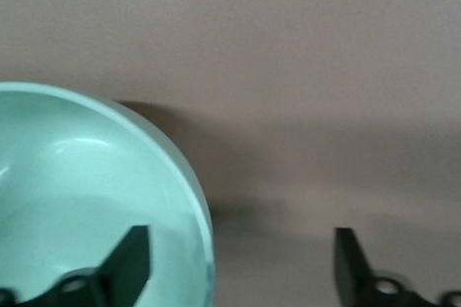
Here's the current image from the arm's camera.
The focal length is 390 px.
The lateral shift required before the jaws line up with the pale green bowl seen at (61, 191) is 8.8cm left.
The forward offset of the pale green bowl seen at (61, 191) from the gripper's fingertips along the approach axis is 1.8cm.
